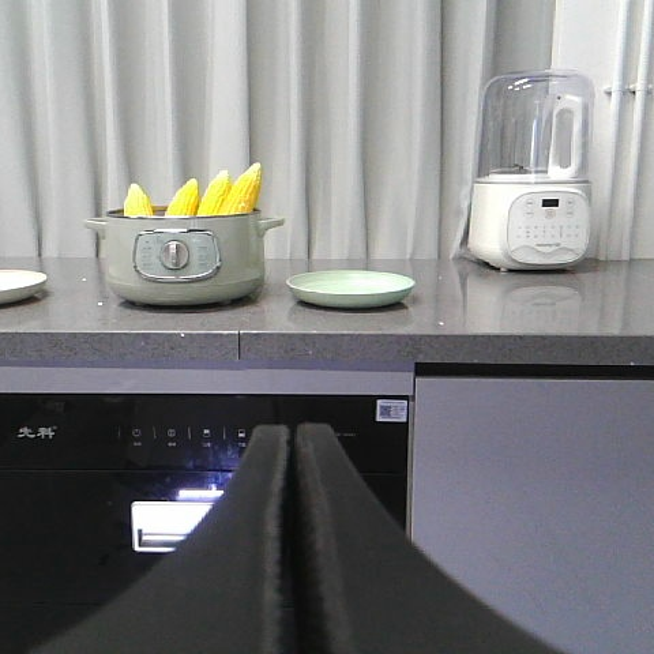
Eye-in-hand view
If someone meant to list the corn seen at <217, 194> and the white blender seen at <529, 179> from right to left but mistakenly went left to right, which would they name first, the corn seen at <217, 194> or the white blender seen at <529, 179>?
the corn
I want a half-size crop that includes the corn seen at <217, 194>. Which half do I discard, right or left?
right
